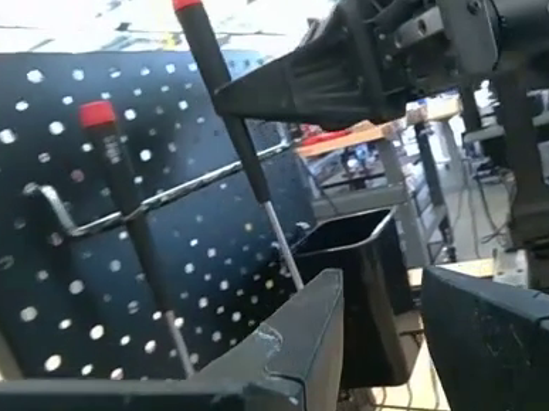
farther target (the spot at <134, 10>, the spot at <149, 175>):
the spot at <134, 10>
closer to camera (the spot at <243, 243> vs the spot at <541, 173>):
the spot at <243, 243>
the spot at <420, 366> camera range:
59 cm
